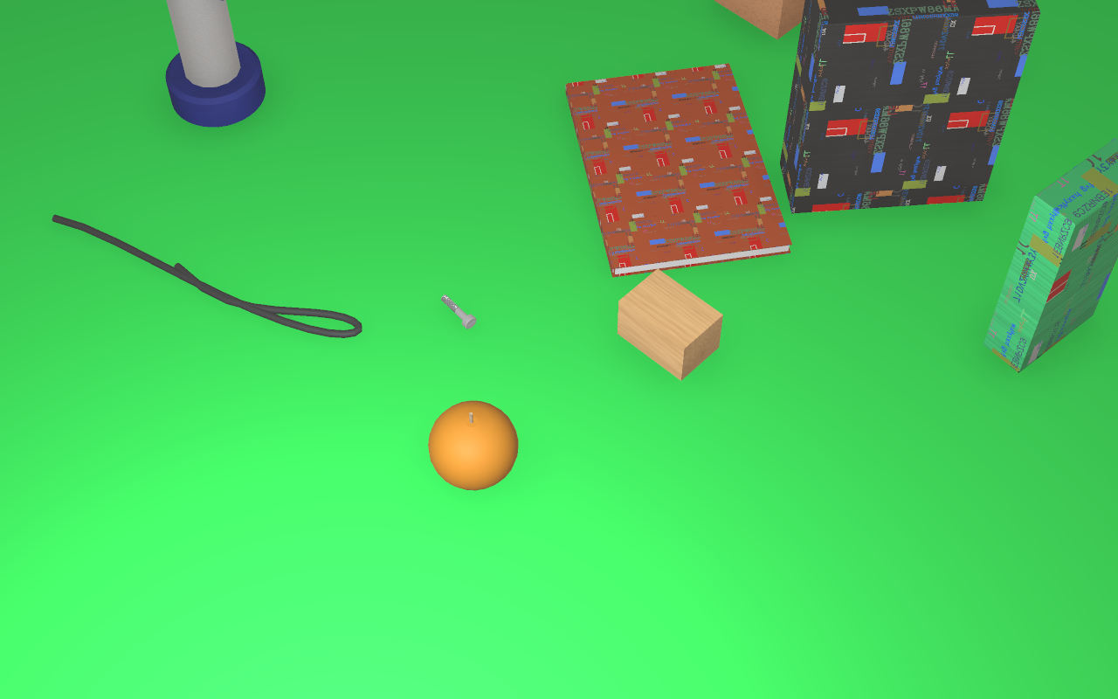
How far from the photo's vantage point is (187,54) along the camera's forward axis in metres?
1.369

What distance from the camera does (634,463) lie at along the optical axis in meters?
1.198

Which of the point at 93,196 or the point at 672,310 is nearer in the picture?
the point at 672,310

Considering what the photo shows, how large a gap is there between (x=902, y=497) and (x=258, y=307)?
528mm

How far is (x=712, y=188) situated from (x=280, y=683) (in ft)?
1.814

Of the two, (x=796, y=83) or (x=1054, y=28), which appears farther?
(x=1054, y=28)

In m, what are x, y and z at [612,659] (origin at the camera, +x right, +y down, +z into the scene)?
(0.037, 0.214, 1.100)

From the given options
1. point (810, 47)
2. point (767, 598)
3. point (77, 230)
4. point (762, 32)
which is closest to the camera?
point (767, 598)

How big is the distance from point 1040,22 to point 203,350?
831 millimetres

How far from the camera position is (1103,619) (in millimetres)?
1118

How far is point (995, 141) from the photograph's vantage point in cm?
130.0

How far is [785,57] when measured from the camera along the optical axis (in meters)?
1.467

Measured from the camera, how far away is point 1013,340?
1230 mm

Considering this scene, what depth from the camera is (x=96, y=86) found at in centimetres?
144.6

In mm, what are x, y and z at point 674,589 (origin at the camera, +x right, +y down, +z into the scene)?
(82, 171, 1133)

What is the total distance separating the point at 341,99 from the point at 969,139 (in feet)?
1.809

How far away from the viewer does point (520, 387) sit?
1.241 meters
